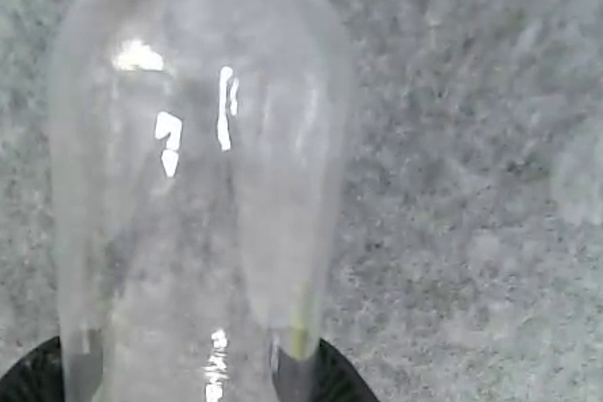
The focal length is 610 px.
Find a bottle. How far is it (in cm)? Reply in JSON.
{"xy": [202, 80], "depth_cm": 12.4}
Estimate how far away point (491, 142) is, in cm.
15.1
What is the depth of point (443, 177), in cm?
15.3
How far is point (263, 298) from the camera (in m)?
0.14
